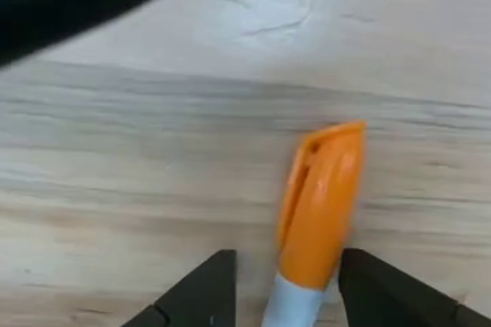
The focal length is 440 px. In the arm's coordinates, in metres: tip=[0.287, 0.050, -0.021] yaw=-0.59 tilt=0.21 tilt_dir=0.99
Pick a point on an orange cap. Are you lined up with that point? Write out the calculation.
Orange cap: pixel (328, 160)
Where the gripper would land: (294, 270)
Gap right in the picture ≈ 0.005 m
Gap up in the picture ≈ 0.028 m
Picture right, in the arm's axes = (cos(yaw), sin(yaw)) = (cos(-0.59), sin(-0.59)) = (0.831, -0.556)
Picture up, in the arm's axes = (-sin(yaw), cos(yaw)) = (0.556, 0.831)
Move = gap right · picture right + gap up · picture up = 0.005 · (0.831, -0.556) + 0.028 · (0.556, 0.831) = (0.020, 0.020) m
New position = tip + move = (0.287, 0.050) + (0.020, 0.020) = (0.307, 0.070) m
Length of the move = √(0.020² + 0.020²) = 0.028 m
Lined up (within 0.02 m)? 0.028 ≥ 0.02, so no
